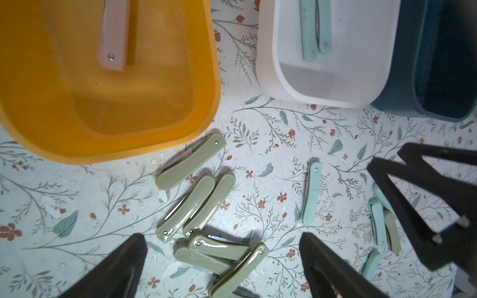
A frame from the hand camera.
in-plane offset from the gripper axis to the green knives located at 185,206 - Left by 5.3 centimeters and down by 7.2 centimeters
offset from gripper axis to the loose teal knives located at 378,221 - Right by 27.4 centimeters and down by 15.9 centimeters
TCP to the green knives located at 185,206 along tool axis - 9.8 centimeters
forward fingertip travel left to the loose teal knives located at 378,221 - 15.0 centimeters
